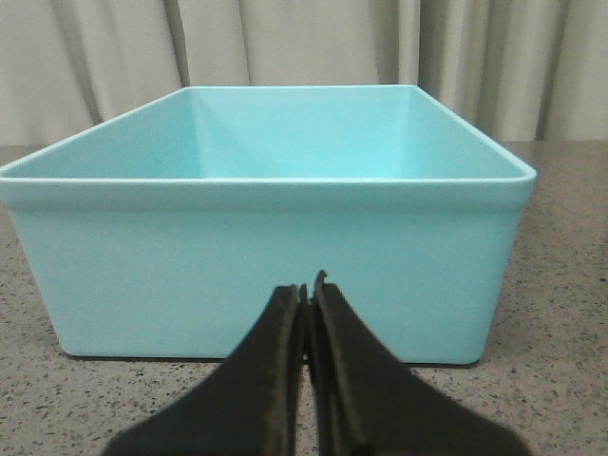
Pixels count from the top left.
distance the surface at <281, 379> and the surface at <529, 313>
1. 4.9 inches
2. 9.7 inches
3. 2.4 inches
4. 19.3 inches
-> 2
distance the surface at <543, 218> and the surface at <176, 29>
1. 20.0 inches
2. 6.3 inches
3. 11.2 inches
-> 1
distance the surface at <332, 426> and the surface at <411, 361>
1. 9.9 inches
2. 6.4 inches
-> 2
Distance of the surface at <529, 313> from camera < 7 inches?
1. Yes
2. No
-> 2
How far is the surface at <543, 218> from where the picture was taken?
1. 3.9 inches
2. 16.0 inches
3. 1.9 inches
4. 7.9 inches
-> 2
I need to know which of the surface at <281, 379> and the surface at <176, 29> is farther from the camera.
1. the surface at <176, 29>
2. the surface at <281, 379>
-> 1
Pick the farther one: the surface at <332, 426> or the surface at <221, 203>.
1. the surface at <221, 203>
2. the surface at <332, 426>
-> 1
